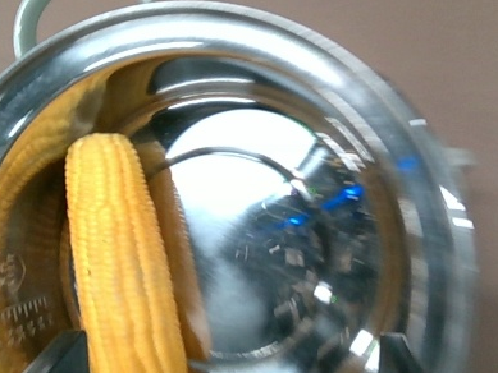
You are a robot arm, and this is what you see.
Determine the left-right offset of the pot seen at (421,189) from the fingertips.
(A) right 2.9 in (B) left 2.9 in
(A)
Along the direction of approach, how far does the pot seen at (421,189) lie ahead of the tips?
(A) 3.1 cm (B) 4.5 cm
(B)
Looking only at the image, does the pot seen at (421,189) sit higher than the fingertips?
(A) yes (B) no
(A)
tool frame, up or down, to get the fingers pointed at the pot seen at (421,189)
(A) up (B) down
(A)
